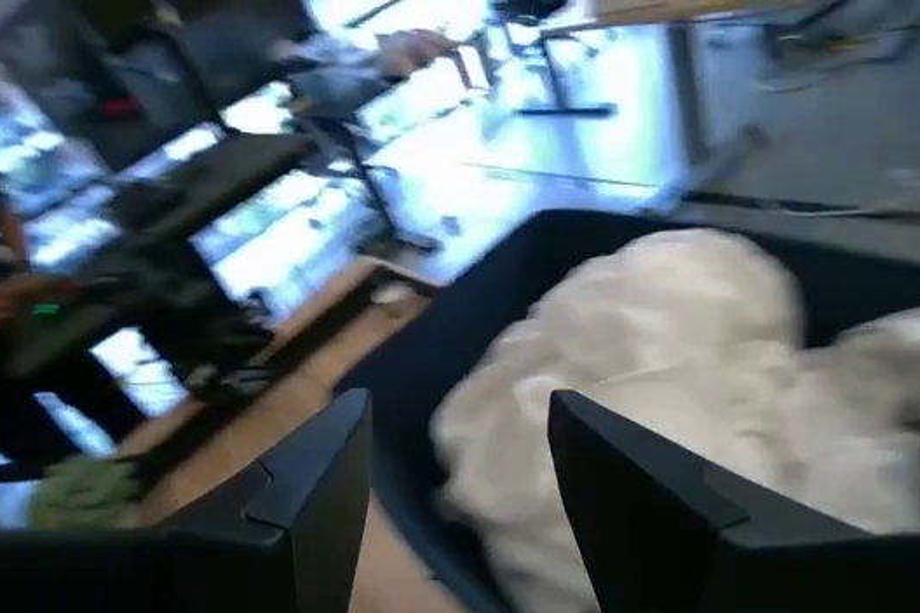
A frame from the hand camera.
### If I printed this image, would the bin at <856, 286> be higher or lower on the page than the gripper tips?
Higher

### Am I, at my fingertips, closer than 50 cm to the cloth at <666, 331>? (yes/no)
Yes

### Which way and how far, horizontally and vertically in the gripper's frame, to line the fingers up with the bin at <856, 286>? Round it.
26 cm to the right / 5 cm down

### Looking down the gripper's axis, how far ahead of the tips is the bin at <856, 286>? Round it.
22 cm

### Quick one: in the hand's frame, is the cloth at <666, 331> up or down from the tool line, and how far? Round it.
7 cm down

